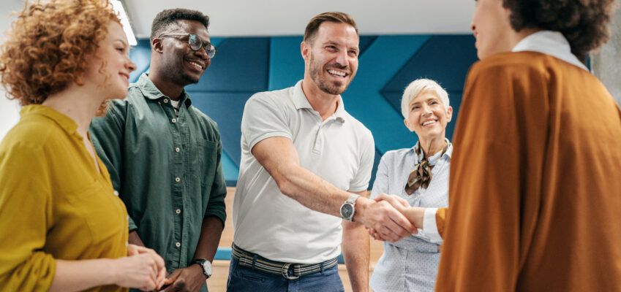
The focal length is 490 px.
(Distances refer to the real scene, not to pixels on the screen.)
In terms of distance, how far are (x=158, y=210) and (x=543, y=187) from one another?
117 cm

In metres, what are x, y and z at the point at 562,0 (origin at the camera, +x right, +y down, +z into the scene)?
(0.46, -0.27, 0.91)

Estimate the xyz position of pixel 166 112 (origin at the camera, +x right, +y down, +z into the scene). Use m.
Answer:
(-0.51, -0.12, 1.74)

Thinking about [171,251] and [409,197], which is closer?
[171,251]

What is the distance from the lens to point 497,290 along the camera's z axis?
0.78 metres

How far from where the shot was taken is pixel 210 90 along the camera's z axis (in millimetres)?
4281

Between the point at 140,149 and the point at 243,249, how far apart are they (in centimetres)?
55

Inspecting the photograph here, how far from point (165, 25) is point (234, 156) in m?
2.38

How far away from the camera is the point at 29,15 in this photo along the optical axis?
114 centimetres

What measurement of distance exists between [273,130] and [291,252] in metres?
0.46

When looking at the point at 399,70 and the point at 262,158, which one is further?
the point at 399,70

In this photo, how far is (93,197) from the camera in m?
1.08

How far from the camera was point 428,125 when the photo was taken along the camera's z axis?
2.35m

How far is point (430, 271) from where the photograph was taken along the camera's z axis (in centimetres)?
204

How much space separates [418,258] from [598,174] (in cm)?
132

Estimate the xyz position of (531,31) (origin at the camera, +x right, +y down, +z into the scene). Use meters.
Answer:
(0.42, -0.22, 0.95)

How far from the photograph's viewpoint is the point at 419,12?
3.91 meters

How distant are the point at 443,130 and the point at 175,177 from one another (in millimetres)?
1328

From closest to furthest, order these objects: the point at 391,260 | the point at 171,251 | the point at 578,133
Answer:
the point at 578,133, the point at 171,251, the point at 391,260

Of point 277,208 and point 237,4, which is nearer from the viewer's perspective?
point 277,208

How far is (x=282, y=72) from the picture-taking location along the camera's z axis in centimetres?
427

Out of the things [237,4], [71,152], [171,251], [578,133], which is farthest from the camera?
[237,4]

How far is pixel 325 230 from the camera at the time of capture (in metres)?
1.95
